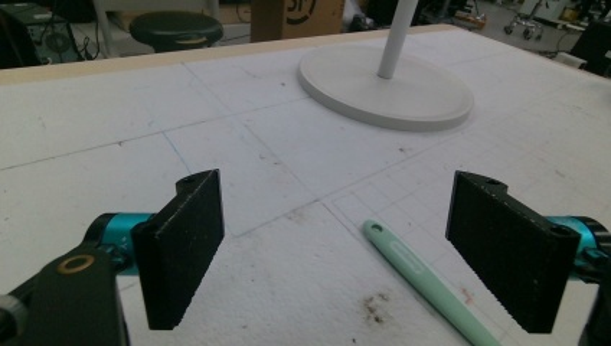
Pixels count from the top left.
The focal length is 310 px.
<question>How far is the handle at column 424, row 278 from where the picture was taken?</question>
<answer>17.3 cm</answer>
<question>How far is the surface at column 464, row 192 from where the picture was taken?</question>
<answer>9.6 cm</answer>
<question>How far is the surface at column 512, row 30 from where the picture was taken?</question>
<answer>379.0 cm</answer>
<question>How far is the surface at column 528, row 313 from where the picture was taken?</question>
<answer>7.1 cm</answer>
